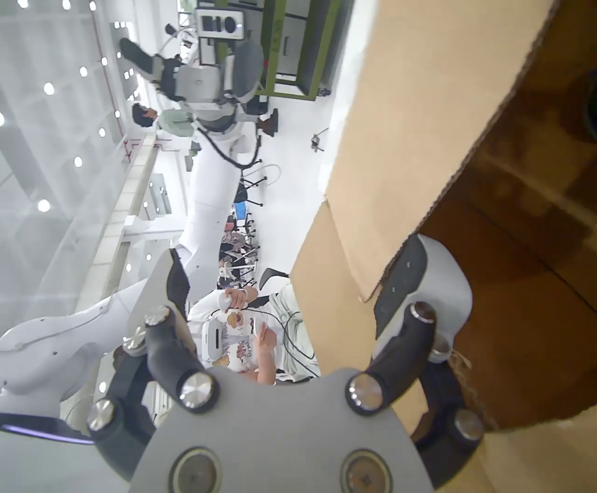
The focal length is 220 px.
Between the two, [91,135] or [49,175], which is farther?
[91,135]

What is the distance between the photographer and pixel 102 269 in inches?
178.96

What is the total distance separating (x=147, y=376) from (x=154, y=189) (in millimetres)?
6790

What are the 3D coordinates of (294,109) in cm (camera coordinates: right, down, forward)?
(5.5, -138.0, 234.3)

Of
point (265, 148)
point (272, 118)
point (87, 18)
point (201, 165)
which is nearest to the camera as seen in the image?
point (201, 165)

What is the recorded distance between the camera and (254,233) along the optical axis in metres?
4.468

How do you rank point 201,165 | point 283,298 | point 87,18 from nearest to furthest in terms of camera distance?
point 201,165, point 283,298, point 87,18

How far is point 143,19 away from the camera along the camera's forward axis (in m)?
4.448

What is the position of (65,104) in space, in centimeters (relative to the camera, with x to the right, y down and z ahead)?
(-446.5, -269.2, 410.3)

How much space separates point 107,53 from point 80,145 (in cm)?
238.7

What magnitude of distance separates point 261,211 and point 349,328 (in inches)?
148.08

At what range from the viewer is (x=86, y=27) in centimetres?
435.9

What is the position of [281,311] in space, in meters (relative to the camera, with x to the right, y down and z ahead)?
(-0.039, 0.344, 1.039)

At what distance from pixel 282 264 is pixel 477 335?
2.761 m

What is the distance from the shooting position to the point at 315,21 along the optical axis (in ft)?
4.109

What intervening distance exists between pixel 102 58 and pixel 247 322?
7270mm

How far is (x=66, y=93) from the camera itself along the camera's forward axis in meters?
4.096

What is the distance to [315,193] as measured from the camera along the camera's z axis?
2010 millimetres

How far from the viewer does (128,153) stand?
5.730m

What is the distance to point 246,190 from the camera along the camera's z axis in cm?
412.8

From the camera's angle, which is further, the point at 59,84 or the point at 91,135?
the point at 91,135

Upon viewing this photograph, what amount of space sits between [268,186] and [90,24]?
5.979m

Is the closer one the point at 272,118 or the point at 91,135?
the point at 272,118
